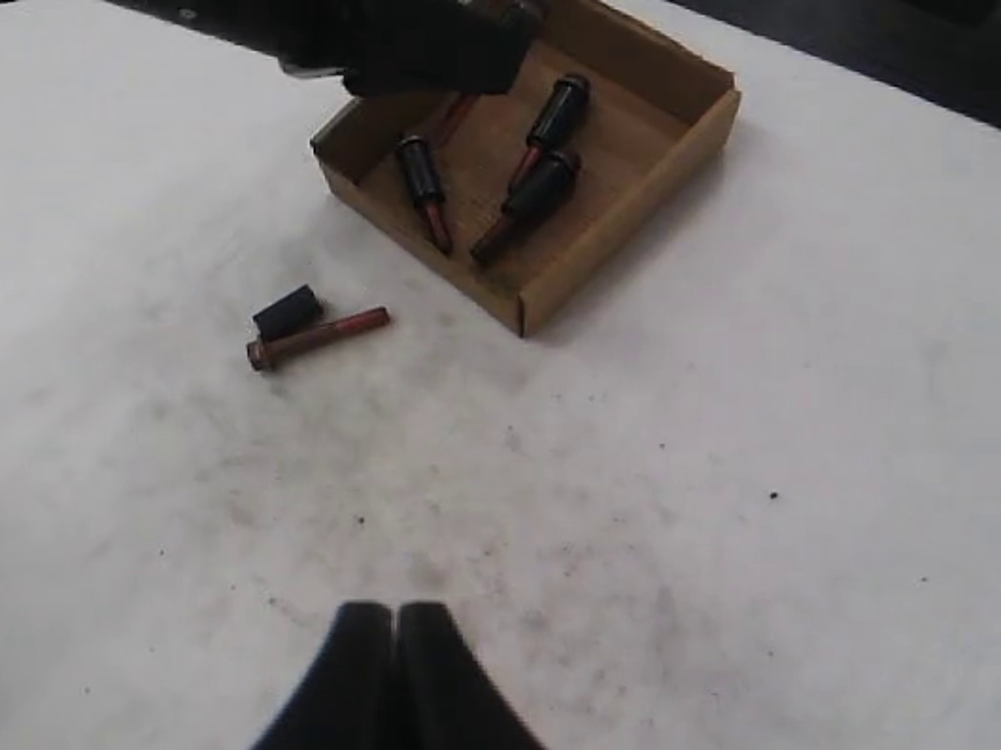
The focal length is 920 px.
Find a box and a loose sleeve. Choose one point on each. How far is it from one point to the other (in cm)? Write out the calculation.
Box: pixel (635, 199), depth ≈ 42.5 cm
Loose sleeve: pixel (286, 308), depth ≈ 47.0 cm
Gap in the image plane ≈ 17.2 cm
Depth gap = 47.0 - 42.5 = 4.5 cm
Straight-line distance = √(gap in the image plane² + depth gap²) = √(17.2² + 4.5²) = 17.8 cm
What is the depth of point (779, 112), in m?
0.475
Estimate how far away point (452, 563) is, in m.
0.415
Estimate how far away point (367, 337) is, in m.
0.471
